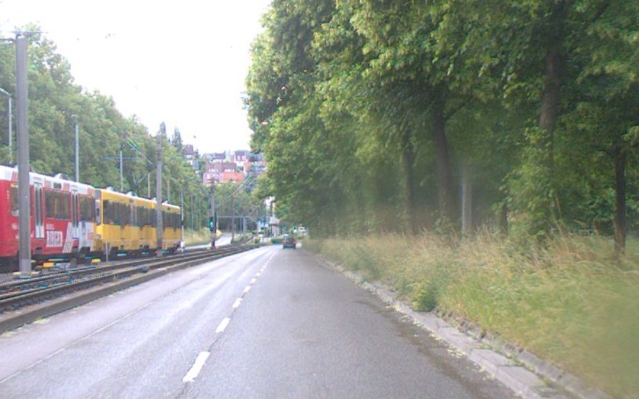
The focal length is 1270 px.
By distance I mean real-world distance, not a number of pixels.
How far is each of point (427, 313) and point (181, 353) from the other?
257 inches

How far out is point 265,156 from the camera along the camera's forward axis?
71277 millimetres

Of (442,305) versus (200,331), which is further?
(442,305)

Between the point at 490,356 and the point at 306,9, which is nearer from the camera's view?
the point at 490,356

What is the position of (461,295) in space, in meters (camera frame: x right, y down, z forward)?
(2.08, 1.35, 18.59)

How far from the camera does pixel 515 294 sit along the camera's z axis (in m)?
14.7

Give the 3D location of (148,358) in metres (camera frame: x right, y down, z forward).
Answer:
(-1.98, 1.75, 14.60)

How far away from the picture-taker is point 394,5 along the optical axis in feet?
63.5

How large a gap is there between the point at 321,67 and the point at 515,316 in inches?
702

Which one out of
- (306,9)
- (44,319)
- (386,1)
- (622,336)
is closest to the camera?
(622,336)

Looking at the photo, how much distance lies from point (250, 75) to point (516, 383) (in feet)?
92.8

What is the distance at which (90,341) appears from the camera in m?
16.6

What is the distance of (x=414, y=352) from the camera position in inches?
609

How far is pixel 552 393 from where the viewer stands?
35.1 ft

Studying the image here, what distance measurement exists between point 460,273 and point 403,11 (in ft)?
14.5

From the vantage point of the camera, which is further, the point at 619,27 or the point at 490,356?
the point at 619,27

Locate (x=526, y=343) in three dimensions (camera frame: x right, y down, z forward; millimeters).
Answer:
(2245, 1488, 13741)

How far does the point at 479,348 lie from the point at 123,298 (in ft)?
43.0

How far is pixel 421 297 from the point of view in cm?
2200

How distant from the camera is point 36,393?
37.6 ft

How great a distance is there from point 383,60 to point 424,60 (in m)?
0.87

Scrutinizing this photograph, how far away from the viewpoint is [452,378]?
12.9 m

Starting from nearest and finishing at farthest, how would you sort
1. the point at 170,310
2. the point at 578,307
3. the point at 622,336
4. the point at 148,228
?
the point at 622,336
the point at 578,307
the point at 170,310
the point at 148,228
